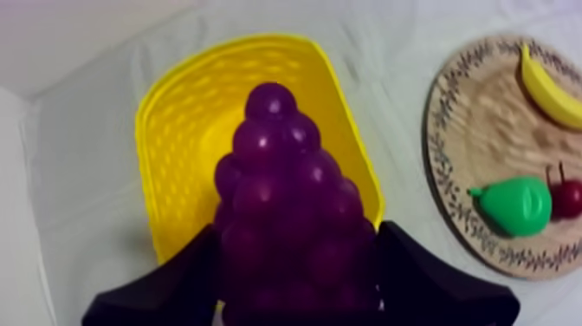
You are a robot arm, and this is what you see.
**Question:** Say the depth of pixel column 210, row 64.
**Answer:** It's 31.8cm away.

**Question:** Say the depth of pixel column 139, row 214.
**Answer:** It's 39.1cm away.

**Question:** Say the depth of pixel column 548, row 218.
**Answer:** It's 28.1cm away.

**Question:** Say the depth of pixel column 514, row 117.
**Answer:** It's 36.1cm away.

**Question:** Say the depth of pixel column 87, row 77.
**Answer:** It's 45.7cm away.

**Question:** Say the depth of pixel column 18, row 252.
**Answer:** It's 35.9cm away.

